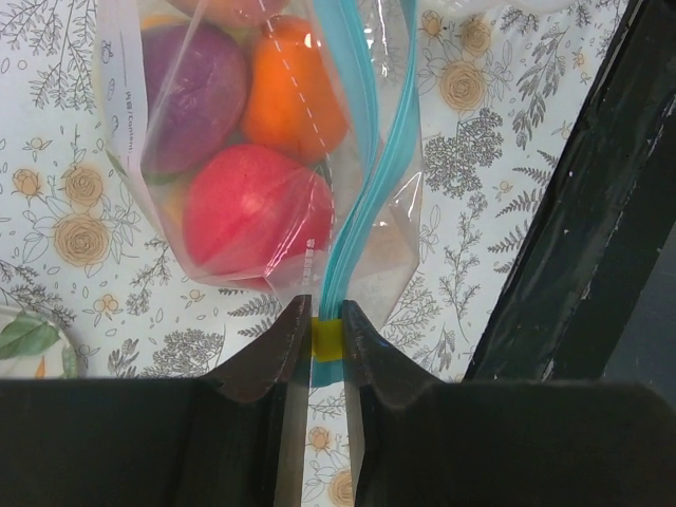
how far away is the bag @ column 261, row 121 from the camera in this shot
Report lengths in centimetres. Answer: Depth: 19.2 cm.
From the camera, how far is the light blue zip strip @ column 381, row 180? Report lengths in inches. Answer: About 5.2 in.
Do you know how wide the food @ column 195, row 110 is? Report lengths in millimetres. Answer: 41 mm, roughly.
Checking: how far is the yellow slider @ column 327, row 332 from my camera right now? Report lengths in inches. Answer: Roughly 5.4 in from the viewpoint.
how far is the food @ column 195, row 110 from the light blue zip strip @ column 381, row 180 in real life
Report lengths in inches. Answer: Around 3.7 in.
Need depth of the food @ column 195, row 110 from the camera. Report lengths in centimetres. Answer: Roughly 17.5 cm from the viewpoint.
